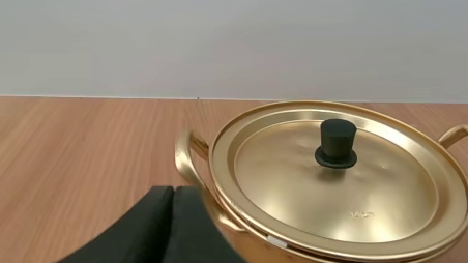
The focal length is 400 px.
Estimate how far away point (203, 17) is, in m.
0.47
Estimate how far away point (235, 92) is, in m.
0.51
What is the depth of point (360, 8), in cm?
45.9
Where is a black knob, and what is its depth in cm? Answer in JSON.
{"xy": [334, 154], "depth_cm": 26.2}
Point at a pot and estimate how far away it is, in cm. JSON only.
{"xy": [334, 197], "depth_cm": 24.3}
